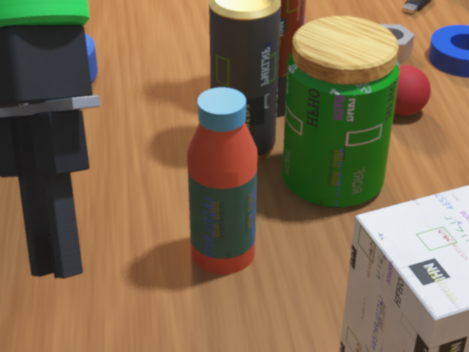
viewer distance to the can at [248, 60] (inches)	25.2
farther target (the ball at [412, 91], the bottle at [222, 184])	ball
depth of pixel [291, 48] (inches)	28.1
farther from viewpoint pixel [251, 54] vs the USB stick at [414, 5]	USB stick at [414, 5]
camera range to pixel [251, 111] (inches)	26.3
